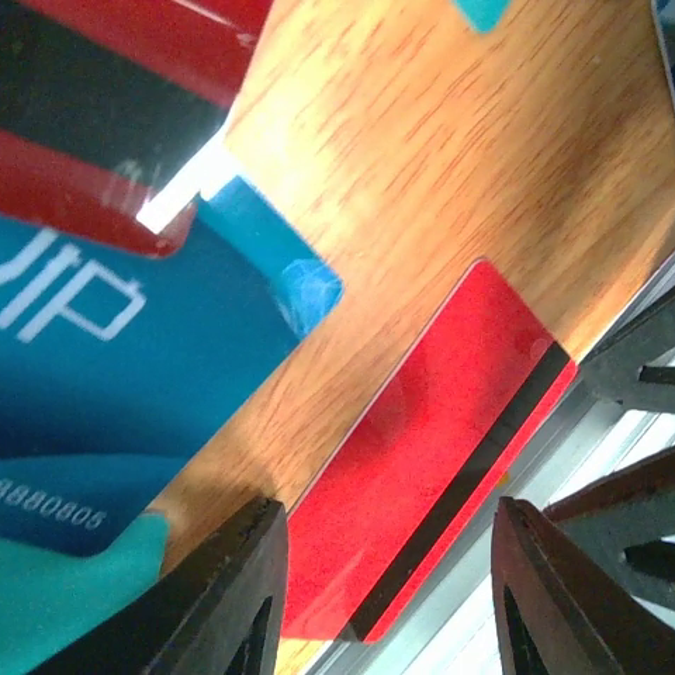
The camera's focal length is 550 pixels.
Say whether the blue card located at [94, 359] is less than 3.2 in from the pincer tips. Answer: Yes.
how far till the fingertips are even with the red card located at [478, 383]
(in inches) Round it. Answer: 1 in.
